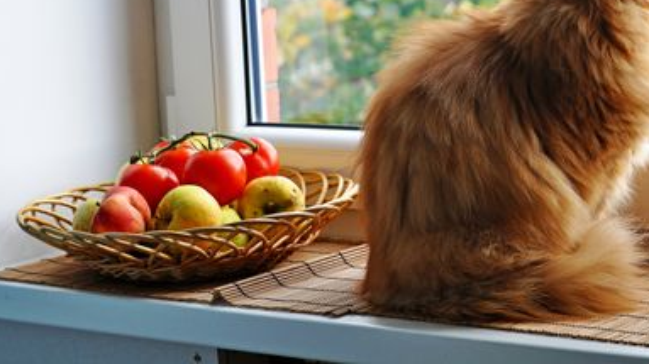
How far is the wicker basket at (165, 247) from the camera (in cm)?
221.8
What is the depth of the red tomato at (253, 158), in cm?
233.6
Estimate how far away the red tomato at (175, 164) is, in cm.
232.3
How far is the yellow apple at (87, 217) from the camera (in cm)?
226.0
